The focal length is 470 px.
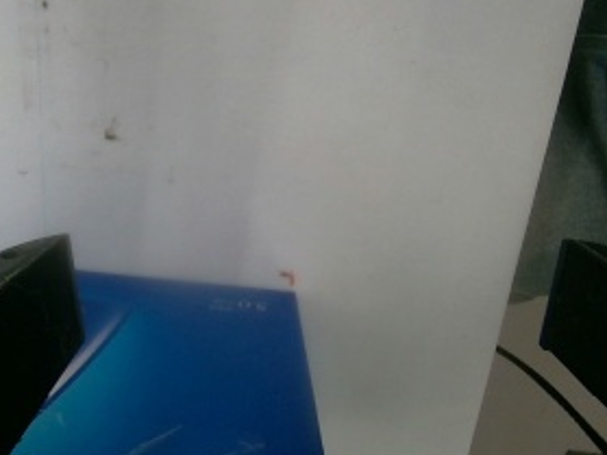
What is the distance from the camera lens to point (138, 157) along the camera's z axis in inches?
10.68

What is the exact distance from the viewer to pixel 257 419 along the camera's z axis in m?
0.172

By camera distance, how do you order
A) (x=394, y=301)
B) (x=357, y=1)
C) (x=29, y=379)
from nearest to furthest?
1. (x=29, y=379)
2. (x=357, y=1)
3. (x=394, y=301)

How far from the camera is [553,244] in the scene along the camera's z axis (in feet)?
1.317

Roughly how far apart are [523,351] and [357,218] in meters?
0.958

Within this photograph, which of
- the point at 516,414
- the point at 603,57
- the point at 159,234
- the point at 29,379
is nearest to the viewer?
the point at 29,379

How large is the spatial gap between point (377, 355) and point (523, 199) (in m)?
0.135

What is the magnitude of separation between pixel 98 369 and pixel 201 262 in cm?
11.3

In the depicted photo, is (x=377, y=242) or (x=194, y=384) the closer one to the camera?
(x=194, y=384)

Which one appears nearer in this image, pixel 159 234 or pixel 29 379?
pixel 29 379

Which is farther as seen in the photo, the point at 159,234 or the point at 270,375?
the point at 159,234

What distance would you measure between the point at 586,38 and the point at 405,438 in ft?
1.107

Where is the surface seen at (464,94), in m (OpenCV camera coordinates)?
(0.092, -0.076, 0.281)

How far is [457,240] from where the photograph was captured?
30.4 cm

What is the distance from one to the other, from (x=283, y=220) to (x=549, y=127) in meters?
0.166

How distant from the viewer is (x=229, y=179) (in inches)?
11.03

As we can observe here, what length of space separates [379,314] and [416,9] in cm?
18.3

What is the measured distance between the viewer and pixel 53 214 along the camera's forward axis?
27.4 cm

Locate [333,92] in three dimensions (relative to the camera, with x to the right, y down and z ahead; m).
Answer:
(0.017, -0.077, 0.273)

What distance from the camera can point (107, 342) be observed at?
20.8 cm

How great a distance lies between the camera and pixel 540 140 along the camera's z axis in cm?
29.2

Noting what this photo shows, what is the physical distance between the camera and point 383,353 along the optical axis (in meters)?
0.321

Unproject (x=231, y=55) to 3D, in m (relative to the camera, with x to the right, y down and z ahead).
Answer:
(-0.040, -0.096, 0.262)
